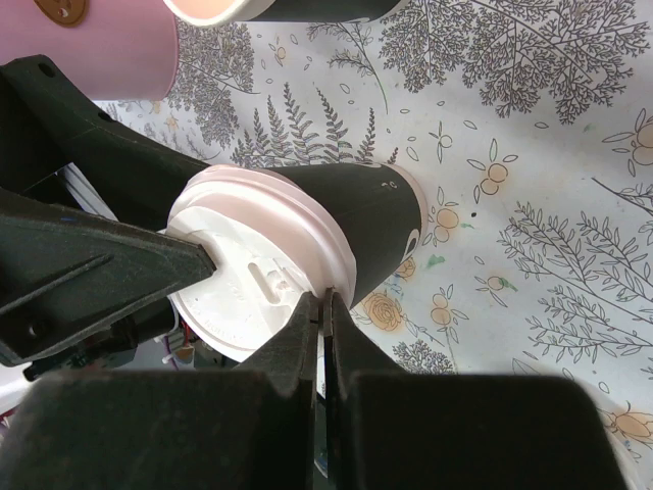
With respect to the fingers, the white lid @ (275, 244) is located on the left.
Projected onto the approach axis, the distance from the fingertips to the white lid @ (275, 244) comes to 0.6 centimeters.
